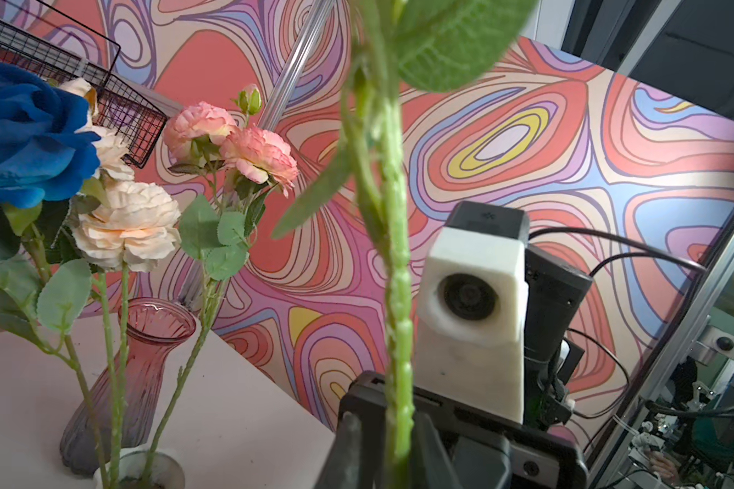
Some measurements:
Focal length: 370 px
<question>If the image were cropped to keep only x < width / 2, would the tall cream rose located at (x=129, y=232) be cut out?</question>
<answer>no</answer>
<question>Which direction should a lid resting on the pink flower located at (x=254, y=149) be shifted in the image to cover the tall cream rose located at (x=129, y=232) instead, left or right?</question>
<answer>left</answer>
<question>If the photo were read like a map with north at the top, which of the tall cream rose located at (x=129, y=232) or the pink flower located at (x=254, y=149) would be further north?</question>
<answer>the pink flower</answer>
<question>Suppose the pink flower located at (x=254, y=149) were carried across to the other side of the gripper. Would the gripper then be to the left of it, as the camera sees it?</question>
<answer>yes</answer>
